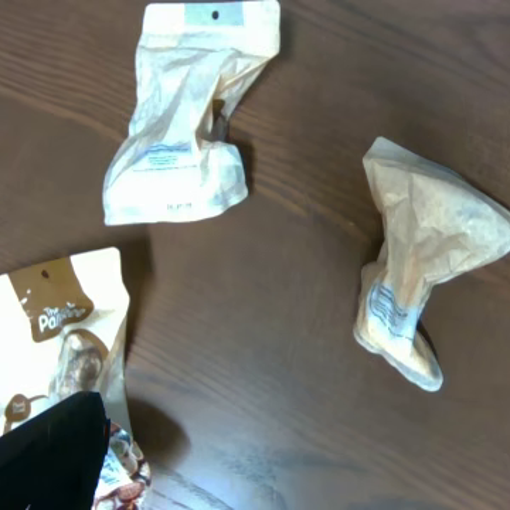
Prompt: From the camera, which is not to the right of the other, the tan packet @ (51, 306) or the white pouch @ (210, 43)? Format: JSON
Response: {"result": "the tan packet"}

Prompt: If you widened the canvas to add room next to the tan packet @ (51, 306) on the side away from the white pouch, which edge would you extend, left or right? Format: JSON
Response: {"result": "left"}

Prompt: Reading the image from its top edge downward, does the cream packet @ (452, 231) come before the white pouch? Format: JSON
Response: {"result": "no"}

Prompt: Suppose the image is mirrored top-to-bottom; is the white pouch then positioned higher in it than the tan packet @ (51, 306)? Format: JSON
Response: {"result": "no"}

